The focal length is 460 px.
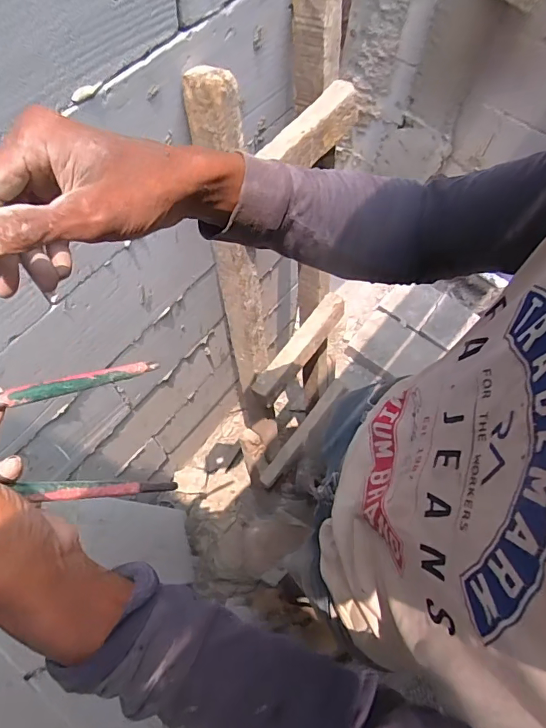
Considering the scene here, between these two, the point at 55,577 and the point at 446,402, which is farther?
the point at 446,402

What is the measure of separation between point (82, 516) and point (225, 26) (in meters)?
0.813

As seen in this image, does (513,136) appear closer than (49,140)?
No

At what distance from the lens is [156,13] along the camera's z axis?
0.448 m

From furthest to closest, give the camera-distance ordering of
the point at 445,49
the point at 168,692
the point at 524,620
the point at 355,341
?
1. the point at 355,341
2. the point at 445,49
3. the point at 168,692
4. the point at 524,620

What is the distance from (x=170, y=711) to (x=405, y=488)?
237 millimetres

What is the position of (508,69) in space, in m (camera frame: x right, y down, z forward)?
(0.689, -0.861, 1.339)

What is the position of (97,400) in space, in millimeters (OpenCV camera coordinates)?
(-310, 65, 806)

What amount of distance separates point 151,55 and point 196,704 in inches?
22.13

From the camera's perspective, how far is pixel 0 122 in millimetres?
386

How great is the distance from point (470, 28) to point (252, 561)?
1.656 metres

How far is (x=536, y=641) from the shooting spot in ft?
0.731

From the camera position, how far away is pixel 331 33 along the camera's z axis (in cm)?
57.7

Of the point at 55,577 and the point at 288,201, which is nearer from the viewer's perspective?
the point at 55,577

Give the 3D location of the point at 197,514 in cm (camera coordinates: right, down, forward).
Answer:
(-22.4, 44.5, 135.1)

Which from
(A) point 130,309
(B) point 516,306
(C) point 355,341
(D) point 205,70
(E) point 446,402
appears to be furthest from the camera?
(C) point 355,341

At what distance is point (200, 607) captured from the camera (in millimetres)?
297

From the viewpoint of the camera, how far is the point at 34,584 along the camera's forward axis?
0.781 feet

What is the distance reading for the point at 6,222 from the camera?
0.251 metres

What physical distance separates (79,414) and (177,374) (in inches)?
10.87

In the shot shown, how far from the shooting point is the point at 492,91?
1.402 m

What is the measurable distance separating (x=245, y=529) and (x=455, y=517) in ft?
3.737

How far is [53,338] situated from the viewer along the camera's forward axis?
1.997ft
